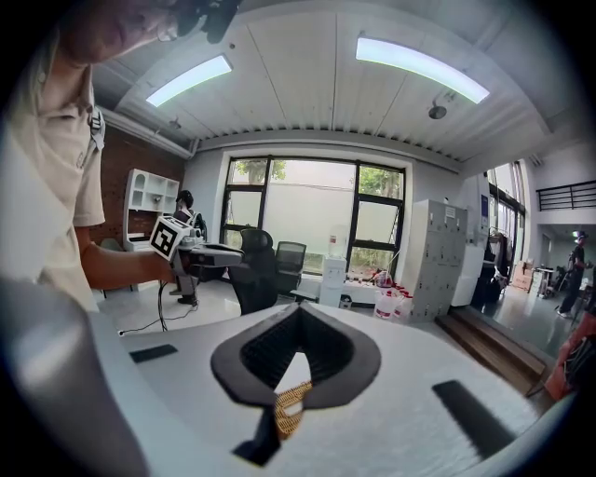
If I'm looking through this camera, how far away is the spot at (174,261)? Use a full sentence.
Looking through the camera, the spot at (174,261) is about 22 cm away.
Could you estimate how far the spot at (299,271) is from the camera? Use a full sentence.
The spot at (299,271) has a depth from the camera of 199 cm.
camera distance: the spot at (231,292) less than the spot at (274,237)?
yes
Which one is more in the foreground, the spot at (325,187) or the spot at (208,306)? Use a full sentence.
Measured from the camera, the closer of the spot at (325,187) and the spot at (208,306) is the spot at (208,306).
